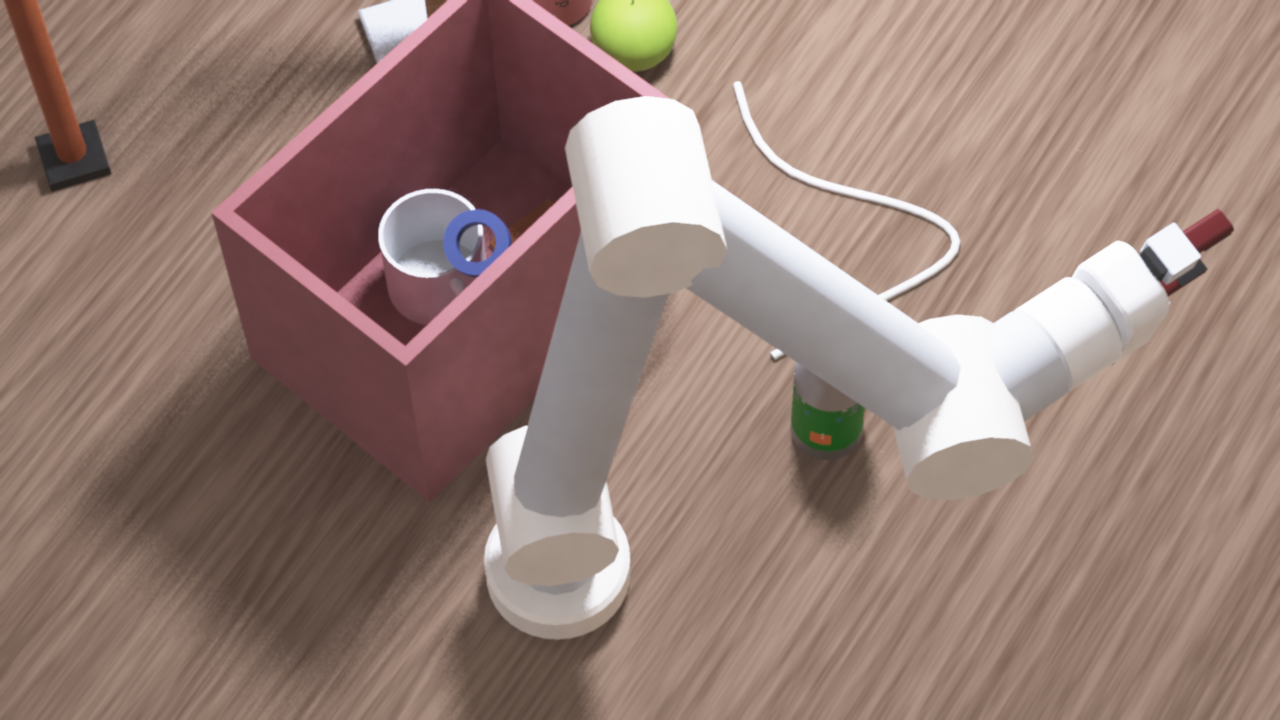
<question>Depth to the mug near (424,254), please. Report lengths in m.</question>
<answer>2.33 meters.</answer>
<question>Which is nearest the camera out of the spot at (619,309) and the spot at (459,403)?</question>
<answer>The spot at (619,309).</answer>
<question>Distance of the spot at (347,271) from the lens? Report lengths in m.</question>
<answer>2.30 meters.</answer>
